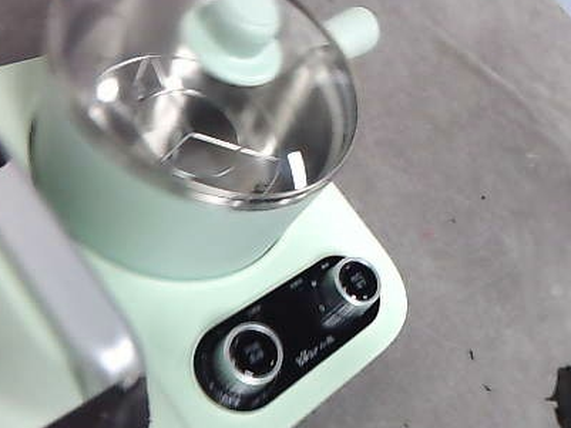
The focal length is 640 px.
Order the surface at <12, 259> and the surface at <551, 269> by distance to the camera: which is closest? the surface at <12, 259>
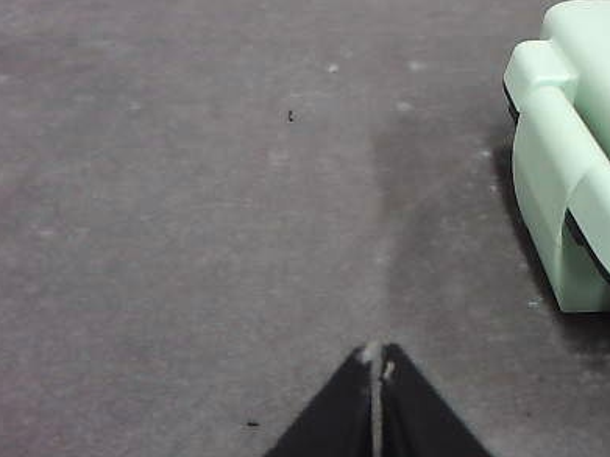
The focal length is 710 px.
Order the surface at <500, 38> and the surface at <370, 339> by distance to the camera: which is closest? the surface at <370, 339>
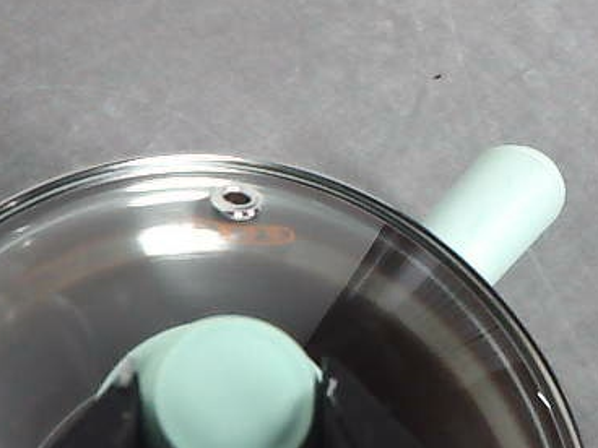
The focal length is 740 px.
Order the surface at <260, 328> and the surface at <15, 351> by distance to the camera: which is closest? the surface at <260, 328>
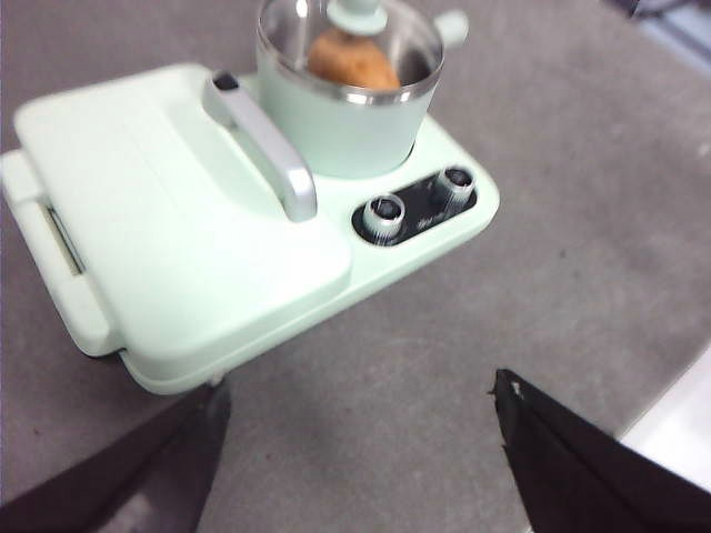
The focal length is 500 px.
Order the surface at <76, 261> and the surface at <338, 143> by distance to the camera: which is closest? the surface at <76, 261>
